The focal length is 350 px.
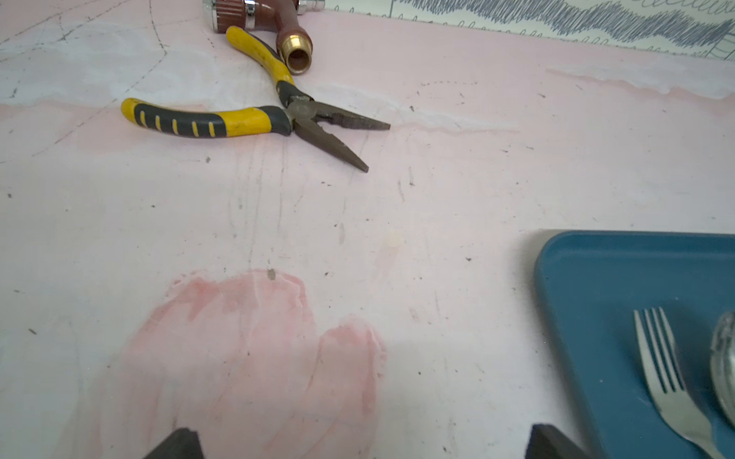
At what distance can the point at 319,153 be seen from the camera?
23.1cm

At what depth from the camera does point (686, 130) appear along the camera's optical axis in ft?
1.03

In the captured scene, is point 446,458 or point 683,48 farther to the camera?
point 683,48

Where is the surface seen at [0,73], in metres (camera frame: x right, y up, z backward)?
(-0.243, 0.096, -0.235)

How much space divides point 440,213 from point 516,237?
0.05 m

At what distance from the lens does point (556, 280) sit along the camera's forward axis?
189 mm

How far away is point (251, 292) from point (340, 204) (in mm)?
72

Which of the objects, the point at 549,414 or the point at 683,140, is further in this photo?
the point at 683,140

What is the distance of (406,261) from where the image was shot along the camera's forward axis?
19.0cm

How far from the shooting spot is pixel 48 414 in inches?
4.96

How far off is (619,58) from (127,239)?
1.574ft

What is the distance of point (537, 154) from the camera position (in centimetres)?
26.3

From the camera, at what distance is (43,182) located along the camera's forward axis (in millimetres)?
189

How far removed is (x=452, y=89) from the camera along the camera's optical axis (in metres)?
0.30

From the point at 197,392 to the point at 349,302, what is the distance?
0.07 meters

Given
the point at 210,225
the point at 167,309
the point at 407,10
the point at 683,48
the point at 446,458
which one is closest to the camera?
the point at 446,458

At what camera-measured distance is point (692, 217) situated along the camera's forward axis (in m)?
0.24

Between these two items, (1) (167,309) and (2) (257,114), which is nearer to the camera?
(1) (167,309)

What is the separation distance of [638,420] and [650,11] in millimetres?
426

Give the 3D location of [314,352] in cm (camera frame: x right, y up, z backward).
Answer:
(-2.4, -5.2, -15.4)

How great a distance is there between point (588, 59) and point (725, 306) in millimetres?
278

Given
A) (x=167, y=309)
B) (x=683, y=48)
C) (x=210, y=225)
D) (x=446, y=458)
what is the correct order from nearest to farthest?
(x=446, y=458)
(x=167, y=309)
(x=210, y=225)
(x=683, y=48)

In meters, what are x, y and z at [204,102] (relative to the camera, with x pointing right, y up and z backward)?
(-0.113, 0.081, -0.245)
